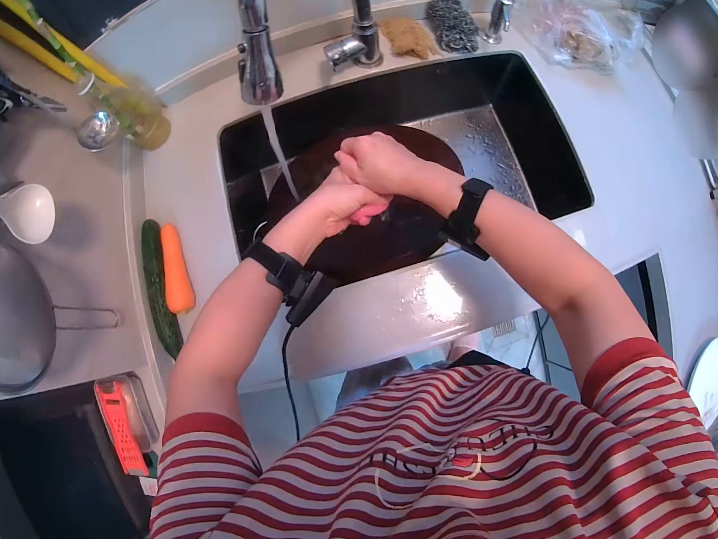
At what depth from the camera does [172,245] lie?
498 mm

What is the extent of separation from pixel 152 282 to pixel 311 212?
32.7 centimetres

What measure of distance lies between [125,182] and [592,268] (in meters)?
0.709

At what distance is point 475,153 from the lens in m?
0.731

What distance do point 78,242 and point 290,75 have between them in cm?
47.1

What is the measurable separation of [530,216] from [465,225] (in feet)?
0.224

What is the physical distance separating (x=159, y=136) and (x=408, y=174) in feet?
1.618

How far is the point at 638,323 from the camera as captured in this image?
0.204m

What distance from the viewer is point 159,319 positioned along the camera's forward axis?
465mm

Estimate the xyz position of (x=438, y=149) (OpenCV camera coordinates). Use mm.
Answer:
(153, -230, 590)

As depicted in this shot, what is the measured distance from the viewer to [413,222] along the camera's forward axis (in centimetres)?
50.9

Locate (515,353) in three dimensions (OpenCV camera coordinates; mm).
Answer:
(707, 381, 1334)

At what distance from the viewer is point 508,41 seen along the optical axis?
51.1 cm

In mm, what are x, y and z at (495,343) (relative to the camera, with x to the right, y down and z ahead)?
(587, 320, 1307)

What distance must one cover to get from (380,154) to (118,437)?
59.6cm

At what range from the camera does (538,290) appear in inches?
10.95

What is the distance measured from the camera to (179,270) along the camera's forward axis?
0.493 m

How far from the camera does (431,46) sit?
0.509m
